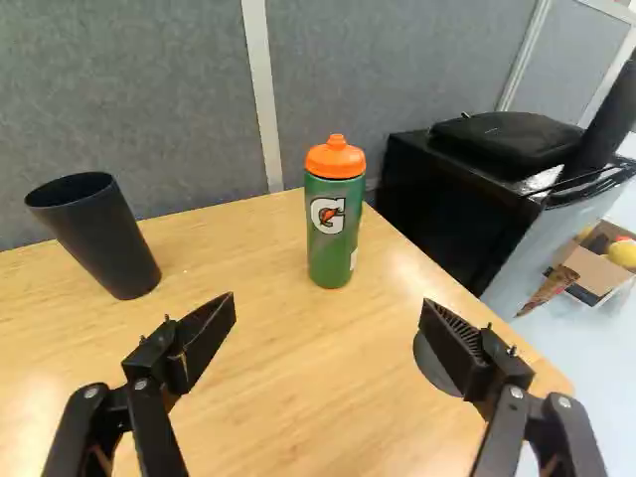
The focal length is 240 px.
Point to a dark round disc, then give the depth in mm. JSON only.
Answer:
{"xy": [426, 361], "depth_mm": 291}

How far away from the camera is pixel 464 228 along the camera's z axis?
1.812 feet

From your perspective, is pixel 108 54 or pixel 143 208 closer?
pixel 108 54

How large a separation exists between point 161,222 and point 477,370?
587 mm

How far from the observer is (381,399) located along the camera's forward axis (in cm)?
25.8

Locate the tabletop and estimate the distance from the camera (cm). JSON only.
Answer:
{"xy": [268, 348], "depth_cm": 30.0}

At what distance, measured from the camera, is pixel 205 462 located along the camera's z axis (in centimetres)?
21.3

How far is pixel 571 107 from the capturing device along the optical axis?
1.06m

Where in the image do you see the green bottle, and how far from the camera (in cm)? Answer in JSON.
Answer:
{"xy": [332, 237], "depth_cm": 30.7}

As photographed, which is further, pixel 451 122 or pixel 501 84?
pixel 501 84

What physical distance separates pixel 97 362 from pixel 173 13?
525 mm

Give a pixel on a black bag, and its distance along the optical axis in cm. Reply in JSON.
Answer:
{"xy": [507, 138], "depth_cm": 52.4}

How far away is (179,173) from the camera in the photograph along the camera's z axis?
516 mm

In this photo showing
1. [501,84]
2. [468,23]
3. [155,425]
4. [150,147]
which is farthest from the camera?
[501,84]

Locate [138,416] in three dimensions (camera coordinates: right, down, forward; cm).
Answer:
(-7.3, 6.5, 8.9)

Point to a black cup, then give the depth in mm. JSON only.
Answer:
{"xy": [97, 239], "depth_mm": 274}

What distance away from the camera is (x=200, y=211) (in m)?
0.54

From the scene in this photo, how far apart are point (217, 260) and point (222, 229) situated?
9.8 centimetres

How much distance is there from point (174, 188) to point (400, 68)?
2.058 feet

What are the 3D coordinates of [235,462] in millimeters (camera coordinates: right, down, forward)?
(-85, 198, 214)

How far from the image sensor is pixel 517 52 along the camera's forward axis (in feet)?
2.36

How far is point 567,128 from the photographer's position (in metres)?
0.57
